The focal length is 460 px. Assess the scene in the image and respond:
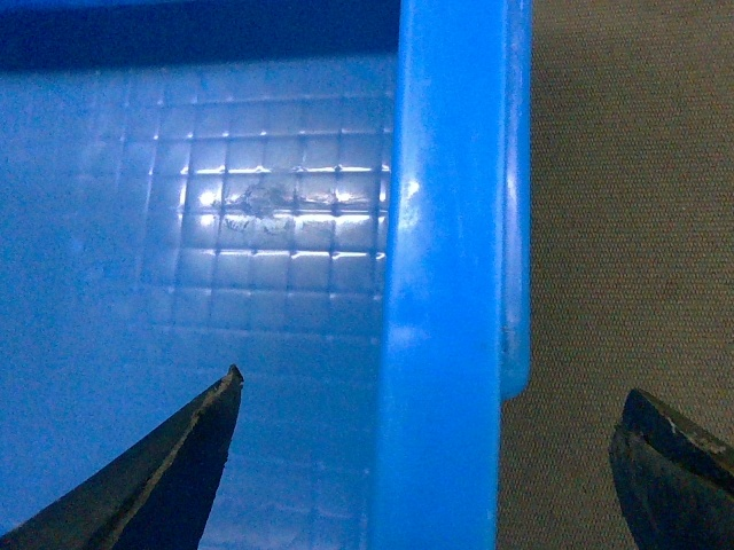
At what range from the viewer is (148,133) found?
25.3 centimetres

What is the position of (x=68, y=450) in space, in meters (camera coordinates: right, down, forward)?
(-0.157, 0.086, 0.235)

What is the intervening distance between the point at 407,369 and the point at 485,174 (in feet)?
0.098

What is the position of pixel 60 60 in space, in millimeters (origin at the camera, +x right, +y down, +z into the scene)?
(-185, -132, 269)

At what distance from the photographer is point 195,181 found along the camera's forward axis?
243mm

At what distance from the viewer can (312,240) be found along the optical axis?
0.228 meters

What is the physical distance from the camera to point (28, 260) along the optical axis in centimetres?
25.4

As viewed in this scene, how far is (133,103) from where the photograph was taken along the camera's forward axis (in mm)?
257

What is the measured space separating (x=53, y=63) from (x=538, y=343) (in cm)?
31.5

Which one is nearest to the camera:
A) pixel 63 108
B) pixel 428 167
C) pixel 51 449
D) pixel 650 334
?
pixel 428 167

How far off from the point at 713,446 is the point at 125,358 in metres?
0.245

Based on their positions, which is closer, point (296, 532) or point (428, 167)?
point (428, 167)

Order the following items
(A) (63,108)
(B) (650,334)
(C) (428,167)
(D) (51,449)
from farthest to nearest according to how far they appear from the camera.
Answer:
(A) (63,108) > (D) (51,449) > (B) (650,334) > (C) (428,167)

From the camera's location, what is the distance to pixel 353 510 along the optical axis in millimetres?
209

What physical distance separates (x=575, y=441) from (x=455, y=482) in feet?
0.549

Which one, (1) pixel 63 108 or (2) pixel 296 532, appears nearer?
(2) pixel 296 532

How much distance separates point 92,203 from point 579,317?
262 millimetres

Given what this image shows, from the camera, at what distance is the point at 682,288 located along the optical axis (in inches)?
8.35

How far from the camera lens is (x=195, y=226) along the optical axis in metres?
0.240

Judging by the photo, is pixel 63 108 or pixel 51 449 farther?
pixel 63 108

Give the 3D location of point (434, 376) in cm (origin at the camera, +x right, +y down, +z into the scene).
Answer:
(0.8, 1.3, 6.5)

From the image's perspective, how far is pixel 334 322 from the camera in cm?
22.0

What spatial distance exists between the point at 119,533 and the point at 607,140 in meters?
0.250
